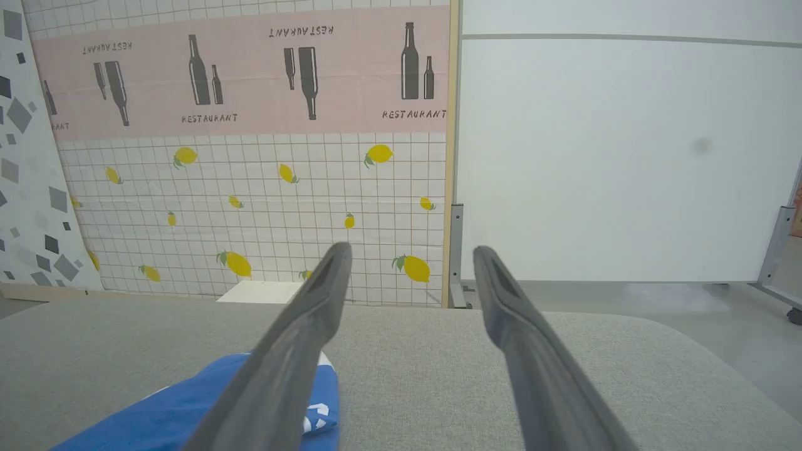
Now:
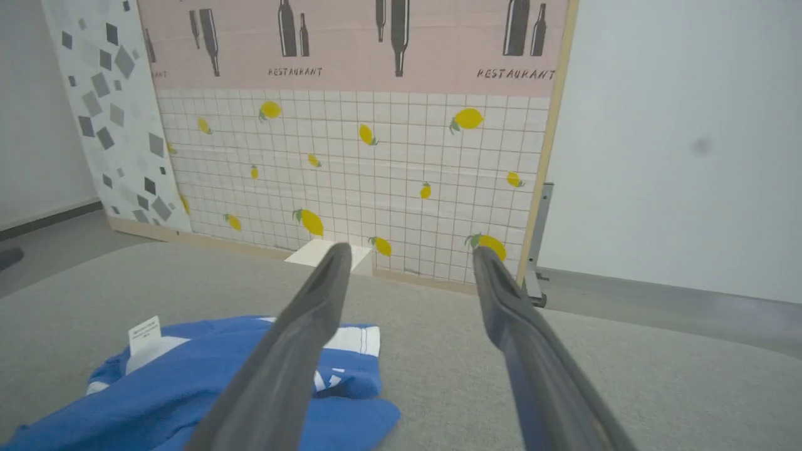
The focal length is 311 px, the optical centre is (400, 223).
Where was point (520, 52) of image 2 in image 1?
[415, 96]
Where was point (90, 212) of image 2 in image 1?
out of view
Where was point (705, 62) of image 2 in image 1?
[563, 97]
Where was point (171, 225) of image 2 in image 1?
[79, 285]
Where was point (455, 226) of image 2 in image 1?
[381, 251]
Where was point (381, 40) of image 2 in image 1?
[292, 88]
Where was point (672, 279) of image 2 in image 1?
[570, 275]
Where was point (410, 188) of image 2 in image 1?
[335, 219]
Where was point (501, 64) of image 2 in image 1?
[401, 106]
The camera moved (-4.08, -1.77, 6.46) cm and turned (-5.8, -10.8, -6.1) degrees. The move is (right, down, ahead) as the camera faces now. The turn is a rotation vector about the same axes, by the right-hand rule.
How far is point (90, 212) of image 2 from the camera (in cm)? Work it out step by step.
Match in image 1: out of view, so can't triangulate
Depth by eye ≈ 164.1 cm
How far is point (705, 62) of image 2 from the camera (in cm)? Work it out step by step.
Match in image 1: (563, 97)
Lens distortion: too large to triangulate
Depth by eye ≈ 71.4 cm
